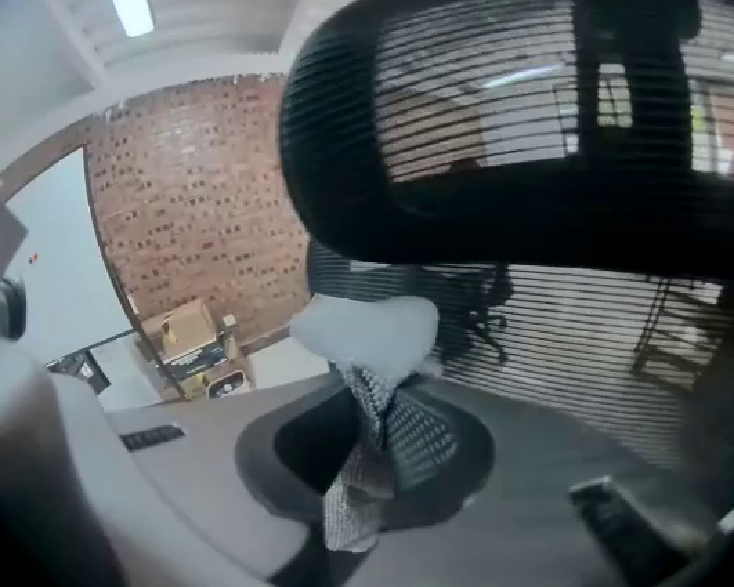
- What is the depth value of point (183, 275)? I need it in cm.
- 129.8 centimetres
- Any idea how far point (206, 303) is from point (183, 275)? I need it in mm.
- 284 millimetres
